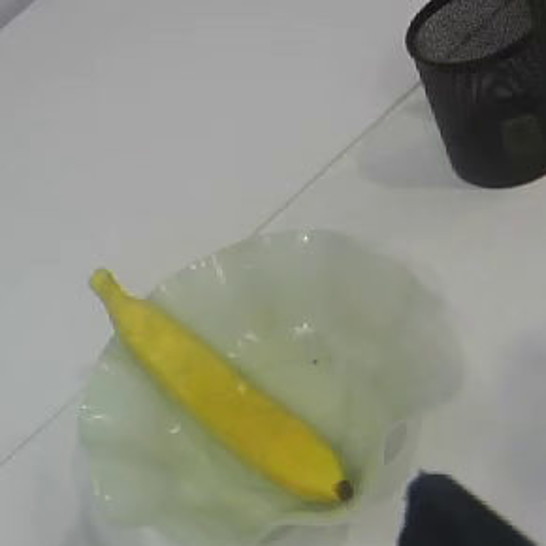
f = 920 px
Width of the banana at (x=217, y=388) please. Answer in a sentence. The real-world width of the banana at (x=217, y=388) is close to 4.1 cm.
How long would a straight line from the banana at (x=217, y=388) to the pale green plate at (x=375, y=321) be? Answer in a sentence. Taking depth into account, the banana at (x=217, y=388) and the pale green plate at (x=375, y=321) are 10.2 cm apart.
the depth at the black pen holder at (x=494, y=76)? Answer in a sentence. The range from the camera to the black pen holder at (x=494, y=76) is 54.1 cm.
